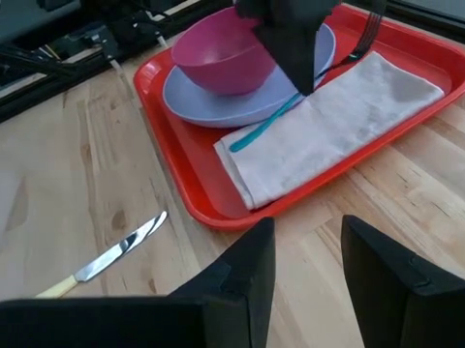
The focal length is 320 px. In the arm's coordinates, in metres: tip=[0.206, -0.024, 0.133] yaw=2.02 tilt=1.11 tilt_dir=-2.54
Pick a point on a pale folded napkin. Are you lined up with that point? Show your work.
Pale folded napkin: pixel (349, 121)
Spot straight below the gripper: (356, 340)
Gap right in the picture ≈ 0.030 m, after correcting for the viewing angle (in raw pixels, the point is left of the landing spot)
Gap up in the picture ≈ 0.216 m
Picture right, in the arm's axes = (cos(yaw), sin(yaw)) = (cos(2.02), sin(2.02)) = (-0.434, 0.901)
Picture up, in the arm's axes = (-sin(yaw), cos(yaw)) = (-0.901, -0.434)
Move = gap right · picture right + gap up · picture up = 0.030 · (-0.434, 0.901) + 0.216 · (-0.901, -0.434) = (-0.208, -0.067) m
New position = tip + move = (0.206, -0.024) + (-0.208, -0.067) = (-0.002, -0.091) m
Length of the move = √((-0.208)² + (-0.067)²) = 0.219 m
Lined up (within 0.02 m)? 0.219 ≥ 0.02, so no
